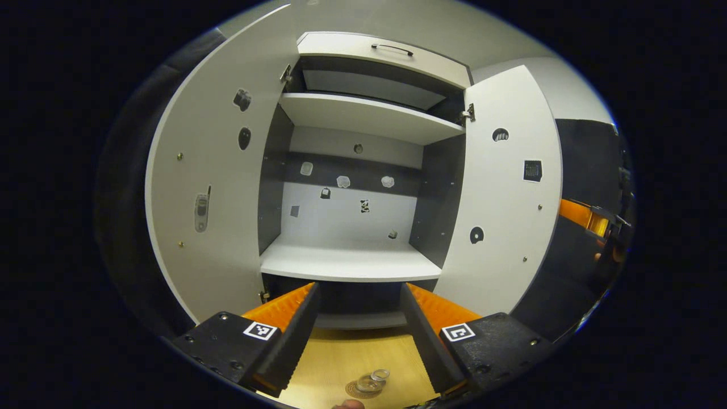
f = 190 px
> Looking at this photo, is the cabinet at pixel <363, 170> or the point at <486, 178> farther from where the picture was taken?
The cabinet at pixel <363, 170>.
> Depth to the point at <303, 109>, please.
39.0 cm.
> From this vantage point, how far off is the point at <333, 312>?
43.9 cm.
